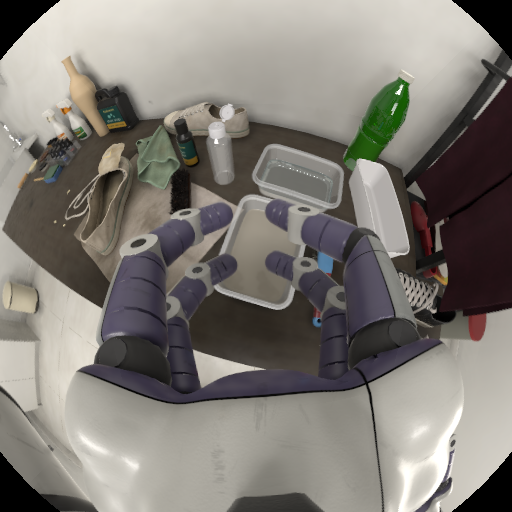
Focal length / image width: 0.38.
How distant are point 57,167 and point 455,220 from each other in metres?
1.175

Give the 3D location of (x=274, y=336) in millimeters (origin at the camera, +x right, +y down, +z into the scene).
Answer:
(32, 140, 317)

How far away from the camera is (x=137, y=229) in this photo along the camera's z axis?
14.43 inches

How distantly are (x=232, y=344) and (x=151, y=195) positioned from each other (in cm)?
36.7

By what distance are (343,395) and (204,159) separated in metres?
0.501

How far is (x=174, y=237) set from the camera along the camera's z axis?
0.127 m

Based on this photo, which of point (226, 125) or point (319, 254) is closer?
point (319, 254)

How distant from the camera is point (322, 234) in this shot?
0.128 metres

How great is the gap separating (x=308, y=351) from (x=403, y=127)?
0.596 metres

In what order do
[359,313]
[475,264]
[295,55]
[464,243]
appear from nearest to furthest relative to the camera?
[359,313] → [475,264] → [464,243] → [295,55]

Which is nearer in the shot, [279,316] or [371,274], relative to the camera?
[371,274]

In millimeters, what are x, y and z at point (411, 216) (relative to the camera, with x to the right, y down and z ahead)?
(426, -108, 405)

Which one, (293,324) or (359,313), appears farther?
(293,324)

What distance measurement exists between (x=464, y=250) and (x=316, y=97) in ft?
1.532

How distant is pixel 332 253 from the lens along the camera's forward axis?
12.6cm

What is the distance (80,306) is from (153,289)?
62.62 inches

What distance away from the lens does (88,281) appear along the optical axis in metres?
0.329

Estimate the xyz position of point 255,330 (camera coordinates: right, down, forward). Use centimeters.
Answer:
(-0.1, 12.9, 31.9)

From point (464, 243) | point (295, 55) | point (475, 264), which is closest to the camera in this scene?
point (475, 264)

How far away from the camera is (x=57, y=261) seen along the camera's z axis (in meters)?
0.337

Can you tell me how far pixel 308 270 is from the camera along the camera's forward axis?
0.587 feet

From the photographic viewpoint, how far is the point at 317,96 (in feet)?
1.156

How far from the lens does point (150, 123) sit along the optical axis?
48.8 cm
